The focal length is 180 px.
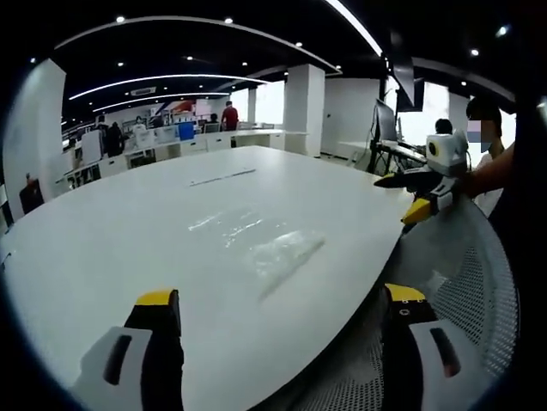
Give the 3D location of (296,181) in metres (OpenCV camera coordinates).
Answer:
(0.081, -0.083, 0.634)

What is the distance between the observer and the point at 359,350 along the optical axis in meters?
0.138

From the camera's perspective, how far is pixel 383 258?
0.280 m

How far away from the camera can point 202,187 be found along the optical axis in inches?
21.99

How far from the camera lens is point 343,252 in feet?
0.988

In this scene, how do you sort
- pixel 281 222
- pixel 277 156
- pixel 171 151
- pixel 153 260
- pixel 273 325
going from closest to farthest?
pixel 273 325 → pixel 153 260 → pixel 281 222 → pixel 277 156 → pixel 171 151

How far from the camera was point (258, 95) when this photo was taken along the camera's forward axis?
567.5cm

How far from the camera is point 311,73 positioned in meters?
3.588

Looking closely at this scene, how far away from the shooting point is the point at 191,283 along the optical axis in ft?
0.753

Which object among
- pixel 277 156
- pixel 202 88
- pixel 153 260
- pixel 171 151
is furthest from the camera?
pixel 202 88

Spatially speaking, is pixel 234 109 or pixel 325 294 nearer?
pixel 325 294

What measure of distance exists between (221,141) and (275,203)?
2332 millimetres

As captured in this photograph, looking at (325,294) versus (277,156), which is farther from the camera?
(277,156)

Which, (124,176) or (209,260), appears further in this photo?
(124,176)

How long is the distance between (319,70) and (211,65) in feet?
9.696

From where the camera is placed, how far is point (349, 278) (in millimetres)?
246

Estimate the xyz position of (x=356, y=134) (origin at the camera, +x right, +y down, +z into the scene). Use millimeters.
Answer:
(2240, -1922, 4294)

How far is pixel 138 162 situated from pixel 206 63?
3108 millimetres

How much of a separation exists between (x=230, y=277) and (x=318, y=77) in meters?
5.033

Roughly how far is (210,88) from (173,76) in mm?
2442

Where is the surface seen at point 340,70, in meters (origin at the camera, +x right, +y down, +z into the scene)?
(1.835, -3.782, 3.789)

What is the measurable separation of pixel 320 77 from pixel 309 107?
1.030 m

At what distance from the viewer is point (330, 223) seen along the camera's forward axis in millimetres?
392
